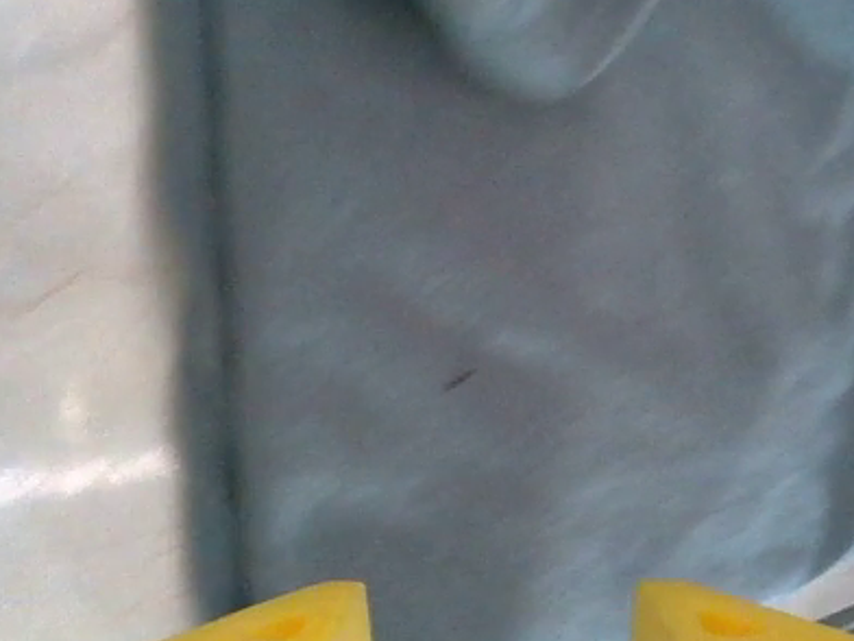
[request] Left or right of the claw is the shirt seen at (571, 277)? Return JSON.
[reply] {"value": "right"}
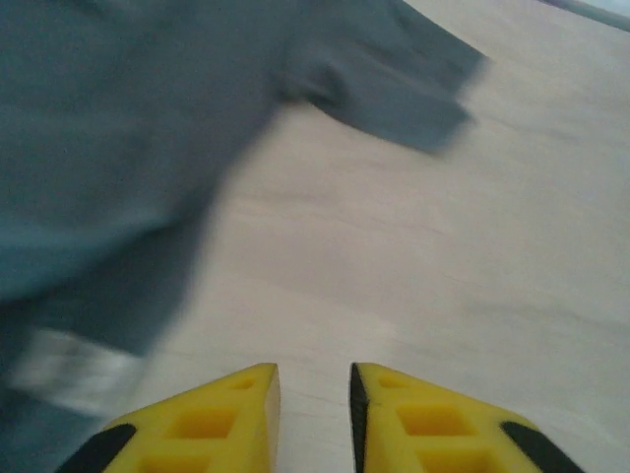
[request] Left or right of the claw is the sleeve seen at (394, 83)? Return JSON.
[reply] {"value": "right"}
